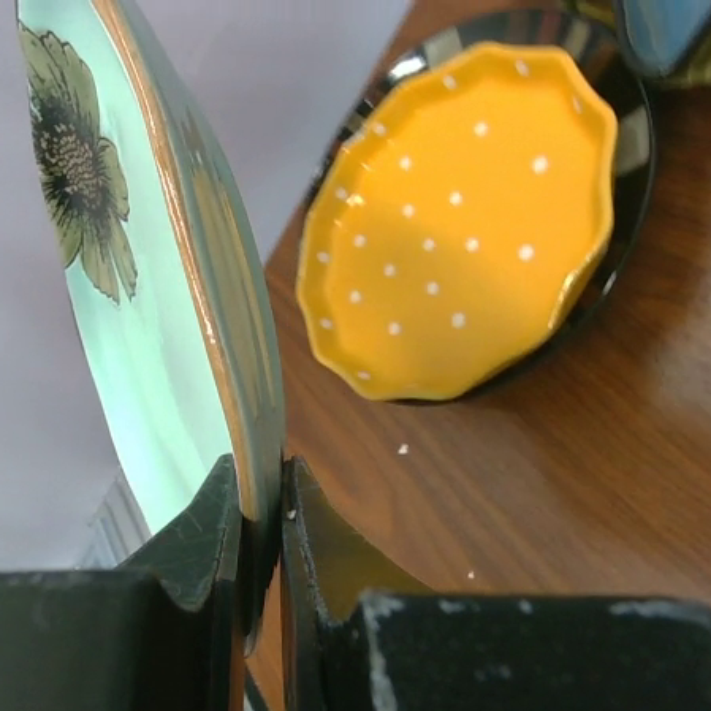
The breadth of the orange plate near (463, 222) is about 186 mm.
